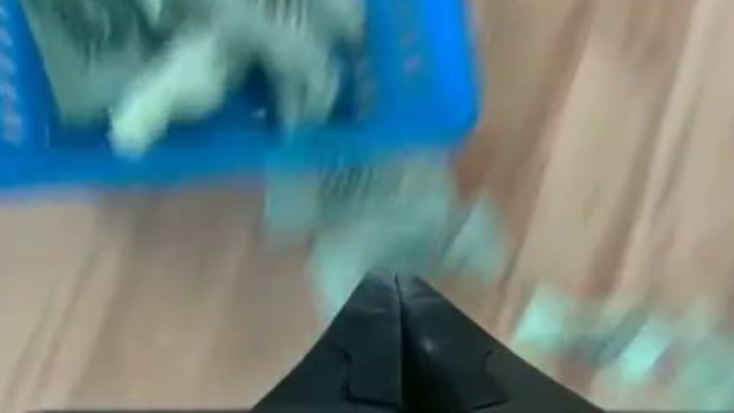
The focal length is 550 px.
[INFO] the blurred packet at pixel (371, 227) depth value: 0.178 m
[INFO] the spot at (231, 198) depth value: 0.165 m
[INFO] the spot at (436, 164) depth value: 0.189 m
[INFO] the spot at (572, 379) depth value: 0.202 m
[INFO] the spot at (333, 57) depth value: 0.156 m
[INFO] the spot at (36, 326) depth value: 0.144 m
